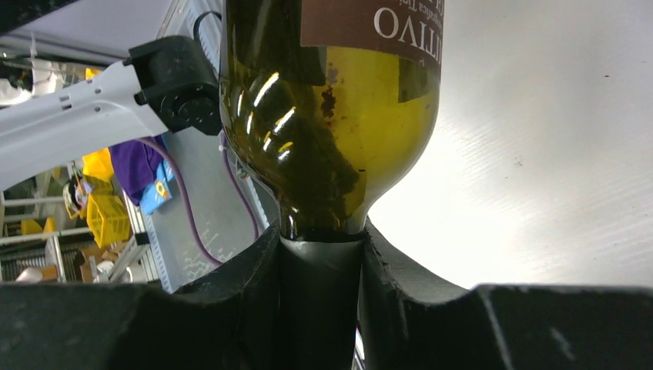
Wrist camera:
Prompt: Which of the spot at pixel (x=44, y=136) and the wine bottle at (x=331, y=116) is the camera farther from?
Response: The spot at pixel (x=44, y=136).

Prompt: Distance of the spot at pixel (x=332, y=195) from the lens?
Response: 10.3 cm.

Prompt: Along the viewing direction, how far away is the spot at pixel (x=493, y=117)?
Response: 25.4 cm.

Prompt: Depth reading at the spot at pixel (x=372, y=219)?
Response: 33.4 cm.

Prompt: How long would a straight line from the wine bottle at (x=331, y=116) to the spot at pixel (x=493, y=117) be?
Response: 20.8 cm.

Prompt: Is the spot at pixel (x=564, y=133) further away from the camera than the spot at pixel (x=321, y=257)? Answer yes or no.
Response: Yes.

